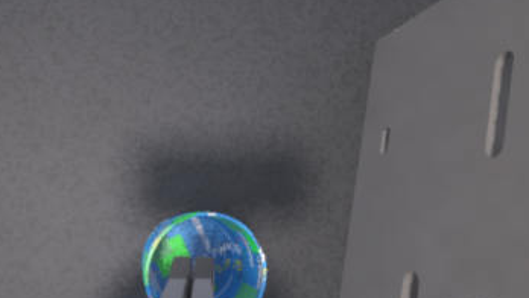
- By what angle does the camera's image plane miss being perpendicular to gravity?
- approximately 18°
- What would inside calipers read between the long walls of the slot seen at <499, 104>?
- approximately 0.9 cm
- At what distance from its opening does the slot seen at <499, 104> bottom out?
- approximately 0.3 cm
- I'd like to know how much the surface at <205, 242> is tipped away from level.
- approximately 0°
